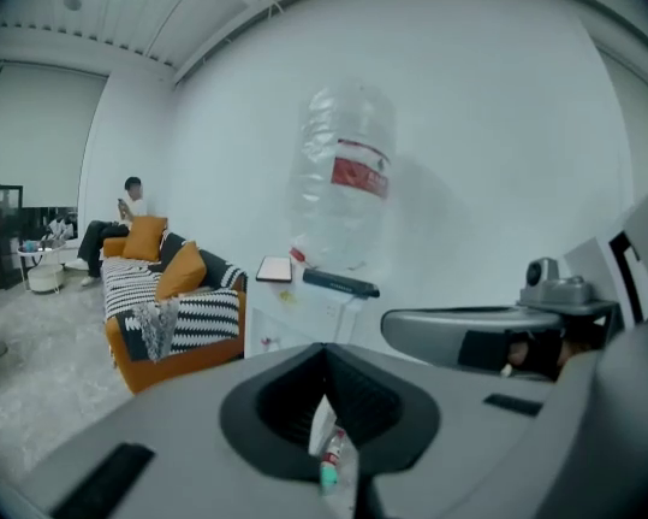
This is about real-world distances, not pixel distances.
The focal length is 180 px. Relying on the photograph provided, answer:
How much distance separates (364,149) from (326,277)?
0.970ft

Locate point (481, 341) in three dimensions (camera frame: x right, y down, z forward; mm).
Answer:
(76, 40, 67)

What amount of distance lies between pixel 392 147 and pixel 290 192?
297 mm

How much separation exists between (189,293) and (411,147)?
111.8 cm

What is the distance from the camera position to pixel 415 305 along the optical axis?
0.572 meters

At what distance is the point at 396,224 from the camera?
0.579 metres

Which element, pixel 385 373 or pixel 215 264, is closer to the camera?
pixel 385 373

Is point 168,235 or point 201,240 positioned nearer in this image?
point 201,240

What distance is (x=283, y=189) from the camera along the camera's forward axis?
2.664 feet

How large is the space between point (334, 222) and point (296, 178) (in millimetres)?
145

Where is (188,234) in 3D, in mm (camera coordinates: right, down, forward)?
(-1159, -212, 1335)

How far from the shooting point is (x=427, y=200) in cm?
52.4

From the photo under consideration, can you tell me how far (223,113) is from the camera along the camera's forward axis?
1.040 meters

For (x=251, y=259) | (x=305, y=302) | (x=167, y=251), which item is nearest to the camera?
(x=305, y=302)

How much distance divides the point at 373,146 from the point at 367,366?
16.90 inches

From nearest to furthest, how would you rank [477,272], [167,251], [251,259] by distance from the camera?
1. [477,272]
2. [251,259]
3. [167,251]

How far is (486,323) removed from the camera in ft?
0.226

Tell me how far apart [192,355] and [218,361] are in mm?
180

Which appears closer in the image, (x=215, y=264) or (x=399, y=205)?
(x=399, y=205)

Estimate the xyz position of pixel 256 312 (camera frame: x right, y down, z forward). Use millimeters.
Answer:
(-185, 146, 474)

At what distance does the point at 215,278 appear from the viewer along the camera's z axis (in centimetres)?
95.0

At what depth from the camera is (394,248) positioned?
589mm

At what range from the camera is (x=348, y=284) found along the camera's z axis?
15.35 inches
